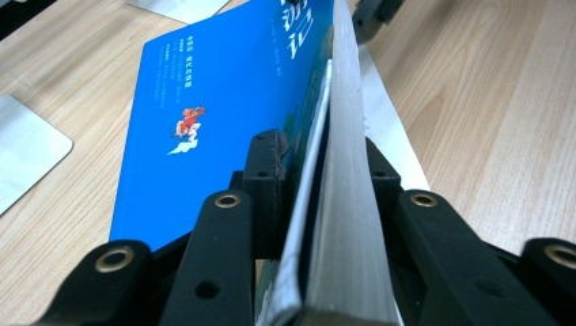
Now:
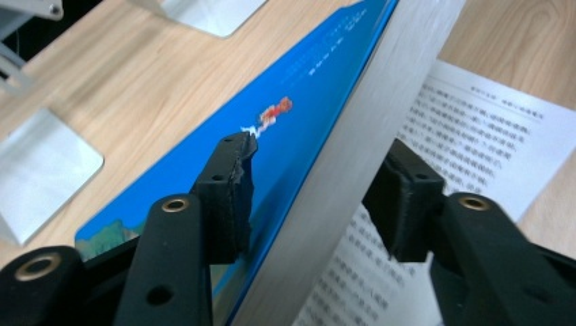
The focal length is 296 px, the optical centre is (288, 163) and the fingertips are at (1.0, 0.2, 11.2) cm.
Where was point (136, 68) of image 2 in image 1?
[107, 55]
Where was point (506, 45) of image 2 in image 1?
[459, 32]
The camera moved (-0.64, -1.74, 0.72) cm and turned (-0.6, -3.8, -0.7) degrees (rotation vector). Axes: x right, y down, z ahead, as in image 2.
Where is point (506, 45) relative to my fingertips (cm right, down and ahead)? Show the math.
Match in image 1: (459, 32)
Lens distortion: small
Corrected for the turn = (459, 32) rotated by (0.6, 3.8, 0.7) degrees = (489, 25)
Disparity in y = 25 - 45 = -20 px
Pixels from centre = 25 - 163 = -138 px
Depth = (focal length * move down - pixels from centre * move ahead) / disparity = (296 * (-1.74) - (-138) * 0.72) / (-20) = (-515.04 - (-99.36)) / (-20) = -415.68 / (-20) = 20.8 cm
Right of the camera ~ 15.5 cm
Down from the camera ~ -8.4 cm
Offset = (right, down, depth) - fingertips = (15.5, -8.4, 20.8) - (1.0, 0.2, 11.2) = (14.5, -8.6, 9.6) cm
Between the fingers? no
